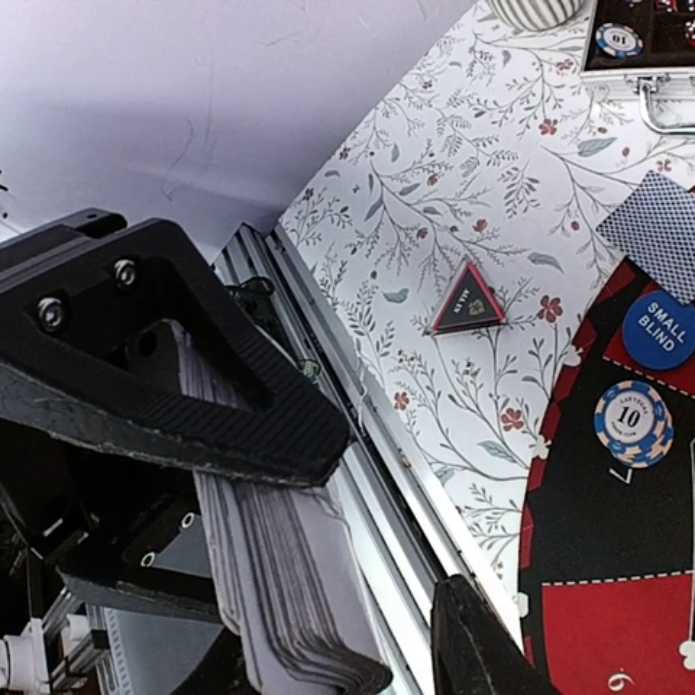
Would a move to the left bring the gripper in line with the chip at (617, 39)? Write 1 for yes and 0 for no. 0
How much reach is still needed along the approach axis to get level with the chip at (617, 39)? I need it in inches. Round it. About 13 inches.
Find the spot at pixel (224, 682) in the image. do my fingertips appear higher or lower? Higher.
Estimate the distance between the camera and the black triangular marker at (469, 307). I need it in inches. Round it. About 14 inches.
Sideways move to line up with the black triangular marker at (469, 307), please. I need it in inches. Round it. 3 inches to the right.
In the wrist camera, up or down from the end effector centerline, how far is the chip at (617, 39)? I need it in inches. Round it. 7 inches up.
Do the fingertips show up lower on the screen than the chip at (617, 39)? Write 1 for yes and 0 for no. 1.
